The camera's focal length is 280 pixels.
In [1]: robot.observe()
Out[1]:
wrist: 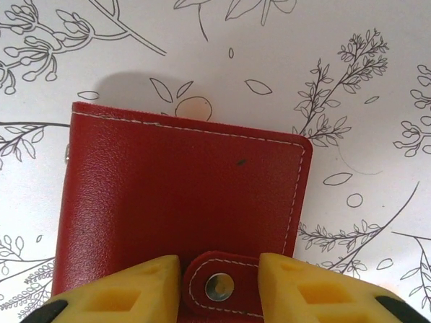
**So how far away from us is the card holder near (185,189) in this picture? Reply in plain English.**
The depth of the card holder near (185,189) is 8.7 centimeters.

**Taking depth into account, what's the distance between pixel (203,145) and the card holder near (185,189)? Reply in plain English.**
The vector from pixel (203,145) to the card holder near (185,189) has a length of 1.4 centimeters.

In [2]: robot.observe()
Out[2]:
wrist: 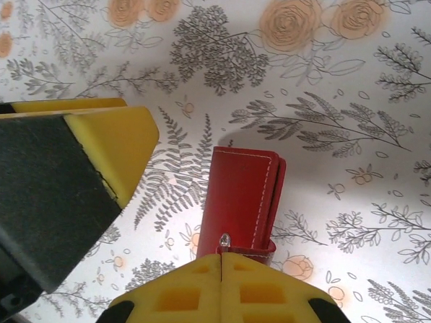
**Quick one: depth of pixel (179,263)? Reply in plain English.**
Pixel (179,263) is at a depth of 21.6 centimeters.

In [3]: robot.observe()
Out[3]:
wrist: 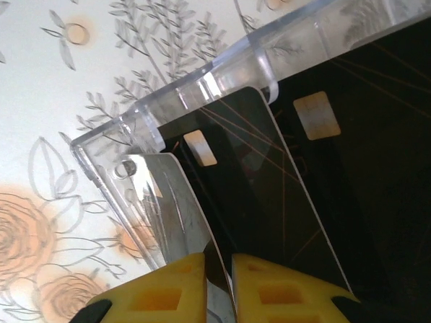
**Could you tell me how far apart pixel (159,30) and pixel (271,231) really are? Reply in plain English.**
Pixel (271,231) lies at a distance from pixel (159,30) of about 9.4 centimeters.

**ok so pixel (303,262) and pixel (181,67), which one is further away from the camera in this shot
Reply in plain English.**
Of the pair pixel (303,262) and pixel (181,67), the one farther out is pixel (181,67).

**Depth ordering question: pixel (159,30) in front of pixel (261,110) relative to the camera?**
Nope

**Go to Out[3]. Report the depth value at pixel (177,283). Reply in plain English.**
Relative to the camera, pixel (177,283) sits at a depth of 7.2 centimeters.

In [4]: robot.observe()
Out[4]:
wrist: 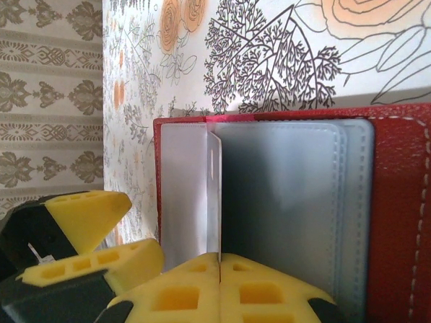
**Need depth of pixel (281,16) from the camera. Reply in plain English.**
The camera's distance to pixel (281,16) comes out to 9.0 centimeters.

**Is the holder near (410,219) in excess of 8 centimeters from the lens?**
Nope

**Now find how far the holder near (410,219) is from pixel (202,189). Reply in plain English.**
The vector from pixel (202,189) to the holder near (410,219) has a length of 9.4 centimeters.

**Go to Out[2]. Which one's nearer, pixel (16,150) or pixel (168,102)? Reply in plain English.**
Checking pixel (16,150) against pixel (168,102), the one with less depth is pixel (16,150).

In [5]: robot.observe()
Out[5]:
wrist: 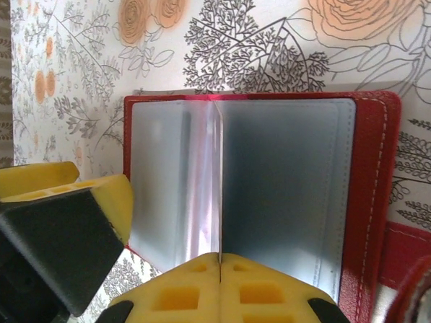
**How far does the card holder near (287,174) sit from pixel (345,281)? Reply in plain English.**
The estimated distance from the card holder near (287,174) to pixel (345,281) is 4.3 centimeters.

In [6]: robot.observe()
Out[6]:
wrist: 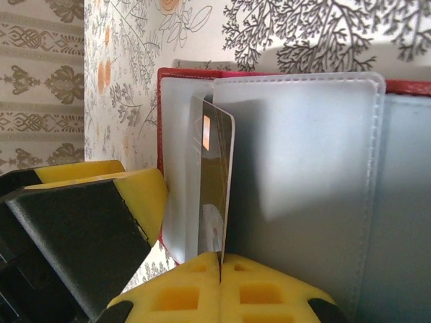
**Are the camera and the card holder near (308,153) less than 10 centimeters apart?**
Yep

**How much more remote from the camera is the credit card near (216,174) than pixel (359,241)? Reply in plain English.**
Relative to the camera, the credit card near (216,174) is deeper than pixel (359,241) by 3.3 centimeters.

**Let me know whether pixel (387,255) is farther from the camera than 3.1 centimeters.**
Yep

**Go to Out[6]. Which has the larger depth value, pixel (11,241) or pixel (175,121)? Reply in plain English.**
Ranking pixel (11,241) and pixel (175,121) by depth, the farther comes out as pixel (175,121).

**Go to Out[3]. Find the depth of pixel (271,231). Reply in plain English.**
The depth of pixel (271,231) is 7.8 centimeters.

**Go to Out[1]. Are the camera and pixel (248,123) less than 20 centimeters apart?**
Yep

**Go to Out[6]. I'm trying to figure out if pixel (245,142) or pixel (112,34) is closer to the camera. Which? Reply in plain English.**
The nearer to the camera, of pixel (245,142) and pixel (112,34), is pixel (245,142).

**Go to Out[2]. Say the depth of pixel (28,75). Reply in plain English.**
The camera sees pixel (28,75) at a depth of 29.6 centimeters.

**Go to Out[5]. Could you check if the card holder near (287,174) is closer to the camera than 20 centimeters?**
Yep

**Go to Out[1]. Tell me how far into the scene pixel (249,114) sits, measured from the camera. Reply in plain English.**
In camera coordinates, pixel (249,114) has a depth of 9.8 centimeters.

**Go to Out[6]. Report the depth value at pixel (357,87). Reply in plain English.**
The distance between the lens and pixel (357,87) is 6.2 centimeters.

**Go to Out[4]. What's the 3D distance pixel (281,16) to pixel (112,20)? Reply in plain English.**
Pixel (281,16) and pixel (112,20) are 36.4 centimeters apart.

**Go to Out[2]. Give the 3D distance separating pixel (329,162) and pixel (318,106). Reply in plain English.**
Taking depth into account, pixel (329,162) and pixel (318,106) are 3.6 centimeters apart.

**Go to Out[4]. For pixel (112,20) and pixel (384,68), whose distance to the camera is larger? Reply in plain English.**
Ranking pixel (112,20) and pixel (384,68) by depth, the farther comes out as pixel (112,20).

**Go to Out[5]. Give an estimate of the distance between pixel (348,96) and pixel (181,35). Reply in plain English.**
Measured point to point, pixel (348,96) and pixel (181,35) are 9.9 centimeters apart.

